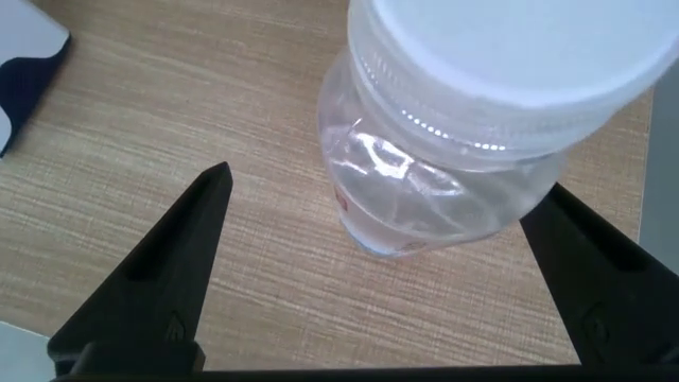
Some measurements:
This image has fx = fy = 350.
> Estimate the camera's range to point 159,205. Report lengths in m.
0.237
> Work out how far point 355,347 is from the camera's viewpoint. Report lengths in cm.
21.1
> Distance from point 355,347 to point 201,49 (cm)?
24.2
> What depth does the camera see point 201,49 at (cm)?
26.6
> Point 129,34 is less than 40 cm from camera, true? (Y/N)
Y
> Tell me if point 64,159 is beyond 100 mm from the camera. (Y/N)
Y
